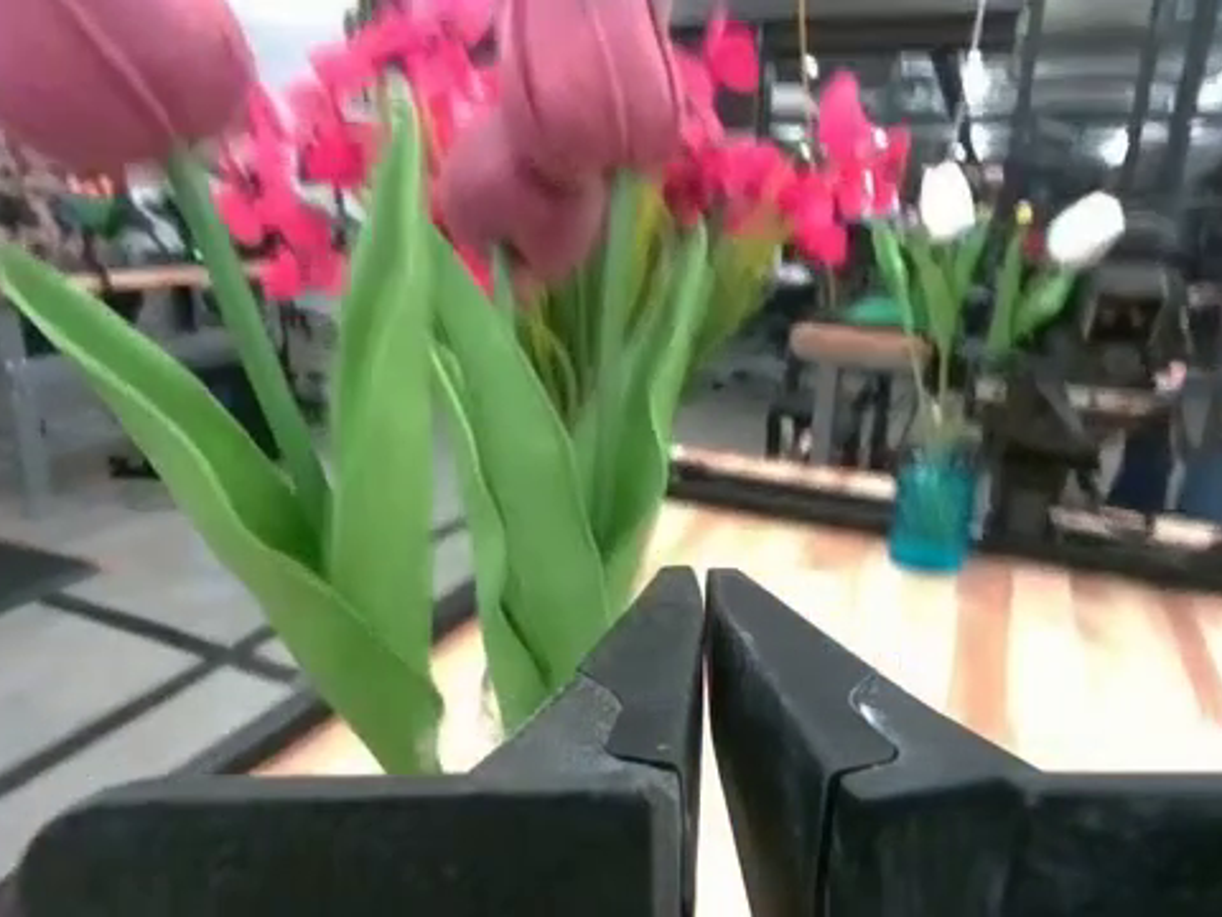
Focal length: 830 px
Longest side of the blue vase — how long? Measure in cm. 10.3 cm
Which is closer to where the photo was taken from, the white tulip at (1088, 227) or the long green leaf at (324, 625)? The long green leaf
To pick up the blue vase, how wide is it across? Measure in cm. 6.3 cm
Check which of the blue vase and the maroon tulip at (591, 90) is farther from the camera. The blue vase
